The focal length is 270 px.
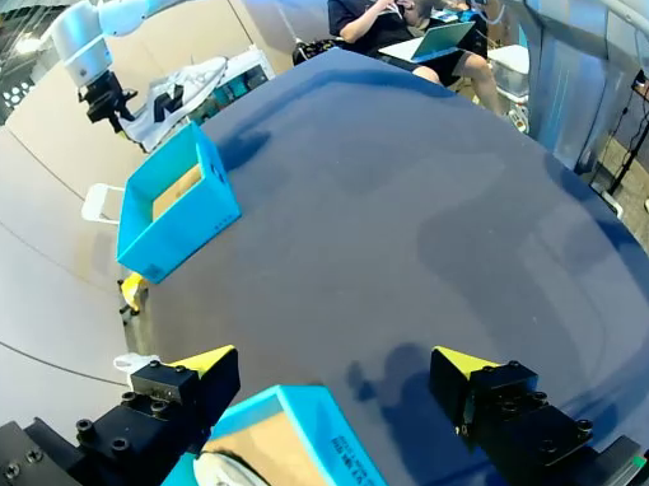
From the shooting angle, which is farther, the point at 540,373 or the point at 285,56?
the point at 285,56

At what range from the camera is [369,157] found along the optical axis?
0.557m

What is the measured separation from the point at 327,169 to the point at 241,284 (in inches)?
11.97

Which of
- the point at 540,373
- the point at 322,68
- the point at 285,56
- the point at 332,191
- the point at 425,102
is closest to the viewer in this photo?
the point at 540,373

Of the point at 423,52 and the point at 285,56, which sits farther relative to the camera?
the point at 285,56

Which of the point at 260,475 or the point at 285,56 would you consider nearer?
the point at 260,475

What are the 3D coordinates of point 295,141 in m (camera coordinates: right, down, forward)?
(-0.077, -0.266, 0.672)

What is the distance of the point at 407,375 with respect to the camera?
1.095 ft

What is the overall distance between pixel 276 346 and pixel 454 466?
1.119ft

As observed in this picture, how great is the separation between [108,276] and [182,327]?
1953 mm

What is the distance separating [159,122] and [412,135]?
58.3 cm

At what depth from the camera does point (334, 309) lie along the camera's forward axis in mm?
421

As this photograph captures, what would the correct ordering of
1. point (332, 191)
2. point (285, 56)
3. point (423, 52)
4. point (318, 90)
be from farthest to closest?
point (285, 56)
point (423, 52)
point (318, 90)
point (332, 191)

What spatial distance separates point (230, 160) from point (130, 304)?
162.4 centimetres

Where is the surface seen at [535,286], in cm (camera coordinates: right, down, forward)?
(32.6, 6.7, 32.0)

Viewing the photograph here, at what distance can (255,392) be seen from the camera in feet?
1.282

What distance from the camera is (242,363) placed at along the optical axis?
0.424 meters

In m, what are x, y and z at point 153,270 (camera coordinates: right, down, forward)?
(-0.420, 0.064, 0.561)

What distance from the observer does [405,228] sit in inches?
17.64

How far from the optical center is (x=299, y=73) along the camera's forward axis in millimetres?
924

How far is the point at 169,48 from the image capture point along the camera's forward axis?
5.131 feet

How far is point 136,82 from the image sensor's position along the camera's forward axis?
1.661 metres

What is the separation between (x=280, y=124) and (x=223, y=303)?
0.541m
